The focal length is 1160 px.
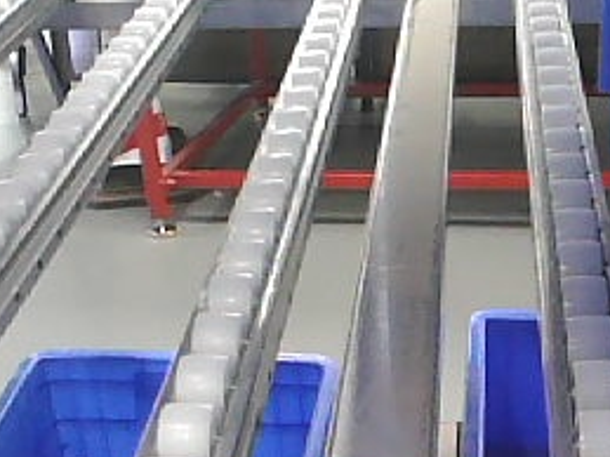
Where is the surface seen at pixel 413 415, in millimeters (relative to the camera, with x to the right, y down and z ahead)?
(44, 76, 465)

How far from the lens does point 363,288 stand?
58.9 centimetres

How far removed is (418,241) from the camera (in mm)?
632

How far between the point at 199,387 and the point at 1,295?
0.615 ft

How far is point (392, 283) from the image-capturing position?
0.59 meters

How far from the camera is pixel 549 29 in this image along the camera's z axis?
94.2 centimetres

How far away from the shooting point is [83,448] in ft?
4.21

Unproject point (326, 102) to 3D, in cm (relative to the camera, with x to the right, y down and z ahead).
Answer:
(1.5, -8.7, 81.3)

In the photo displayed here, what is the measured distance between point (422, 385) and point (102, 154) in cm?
37.8

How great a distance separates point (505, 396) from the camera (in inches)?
54.64

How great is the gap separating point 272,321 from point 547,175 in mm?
230

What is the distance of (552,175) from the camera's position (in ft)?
2.28

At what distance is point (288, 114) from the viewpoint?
760 mm

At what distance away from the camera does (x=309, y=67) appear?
2.778ft

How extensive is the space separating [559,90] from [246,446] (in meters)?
0.42

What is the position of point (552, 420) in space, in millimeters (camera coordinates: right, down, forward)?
(108, 84, 504)
